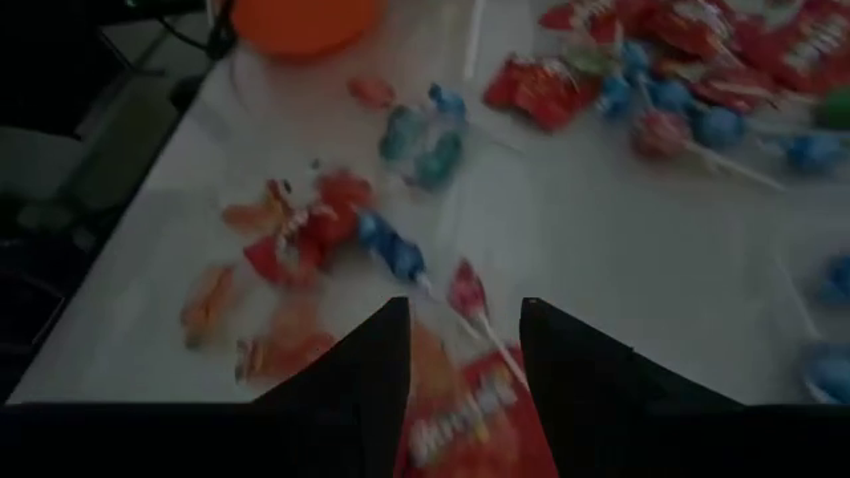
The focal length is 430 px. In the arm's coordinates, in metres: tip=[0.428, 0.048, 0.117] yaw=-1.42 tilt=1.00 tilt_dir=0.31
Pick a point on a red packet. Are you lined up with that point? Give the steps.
Red packet: pixel (465, 418)
Going straight down, the gripper lands at: (509, 419)
Offset right in the image: about -0.020 m
Offset up in the image: about 0.001 m
Image right, in the arm's axes = (cos(yaw), sin(yaw)) = (cos(-1.42), sin(-1.42)) = (0.150, -0.989)
Image up, in the arm's axes = (-sin(yaw), cos(yaw)) = (0.989, 0.150)
Move = offset right * image right + offset up * image up = -0.020 * (0.150, -0.989) + 0.001 * (0.989, 0.150) = (-0.002, 0.020) m
New position = tip + move = (0.428, 0.048) + (-0.002, 0.020) = (0.426, 0.068) m
Distance to move = sqrt((-0.002)^2 + 0.020^2) = 0.02010 m
Lined up (within 0.02 m)? 0.02010 >= 0.02, so no
